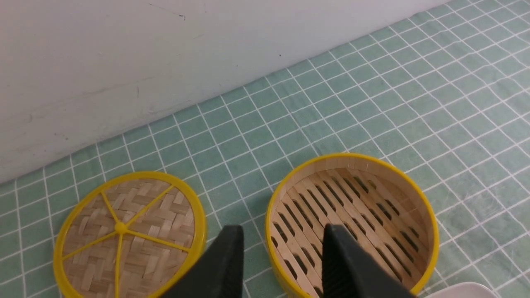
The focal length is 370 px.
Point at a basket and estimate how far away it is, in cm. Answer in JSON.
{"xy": [131, 239], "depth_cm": 54.1}
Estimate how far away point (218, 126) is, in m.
0.69
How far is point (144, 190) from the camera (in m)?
0.59
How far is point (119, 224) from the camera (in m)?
0.54
